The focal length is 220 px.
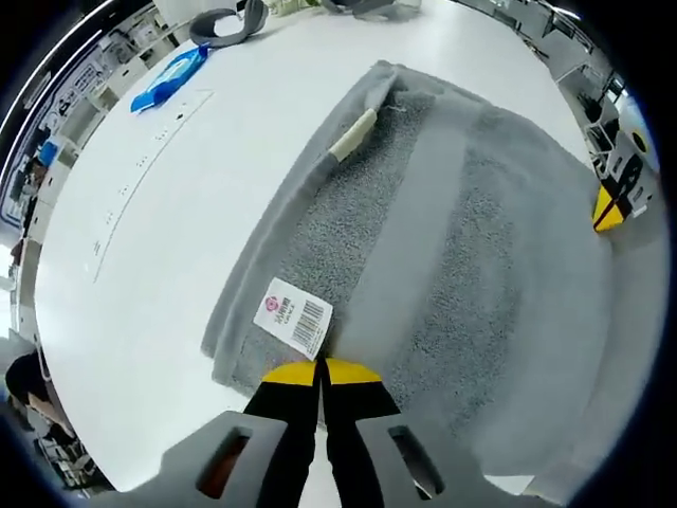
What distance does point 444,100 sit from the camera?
0.504 feet

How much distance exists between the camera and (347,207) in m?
0.133

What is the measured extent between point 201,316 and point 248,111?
0.193 metres

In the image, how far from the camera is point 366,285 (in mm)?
123

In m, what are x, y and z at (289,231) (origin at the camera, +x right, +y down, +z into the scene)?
(-0.024, -0.016, 0.131)

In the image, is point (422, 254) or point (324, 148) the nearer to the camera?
point (422, 254)

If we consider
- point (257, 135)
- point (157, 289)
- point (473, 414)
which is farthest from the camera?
point (257, 135)

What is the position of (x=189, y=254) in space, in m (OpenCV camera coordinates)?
(-0.106, -0.003, 0.145)

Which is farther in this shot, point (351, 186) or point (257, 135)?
point (257, 135)

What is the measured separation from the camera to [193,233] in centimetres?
14.9

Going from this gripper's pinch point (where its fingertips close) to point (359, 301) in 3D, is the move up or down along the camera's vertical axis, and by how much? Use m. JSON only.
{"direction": "up", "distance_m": 0.027}

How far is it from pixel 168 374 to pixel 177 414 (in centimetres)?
3.6

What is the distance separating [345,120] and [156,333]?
231 millimetres

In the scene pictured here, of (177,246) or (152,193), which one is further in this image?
(152,193)

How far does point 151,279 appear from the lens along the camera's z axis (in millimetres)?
144

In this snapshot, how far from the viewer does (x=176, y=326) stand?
0.133m

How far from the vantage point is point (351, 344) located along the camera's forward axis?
11.4 centimetres

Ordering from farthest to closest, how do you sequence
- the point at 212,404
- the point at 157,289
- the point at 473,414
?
the point at 157,289 > the point at 212,404 > the point at 473,414

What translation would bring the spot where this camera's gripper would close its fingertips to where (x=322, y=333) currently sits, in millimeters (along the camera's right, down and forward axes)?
(-2, -12, -14)

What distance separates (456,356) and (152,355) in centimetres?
22.4

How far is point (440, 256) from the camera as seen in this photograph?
0.123 m

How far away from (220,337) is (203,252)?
0.063 m

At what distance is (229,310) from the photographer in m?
0.128

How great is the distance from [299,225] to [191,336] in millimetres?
109

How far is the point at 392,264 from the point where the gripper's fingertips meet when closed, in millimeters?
61

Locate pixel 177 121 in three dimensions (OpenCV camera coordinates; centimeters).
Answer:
(-19.7, -17.6, 19.7)

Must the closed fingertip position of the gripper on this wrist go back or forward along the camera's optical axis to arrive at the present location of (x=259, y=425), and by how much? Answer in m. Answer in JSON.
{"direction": "back", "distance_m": 0.071}
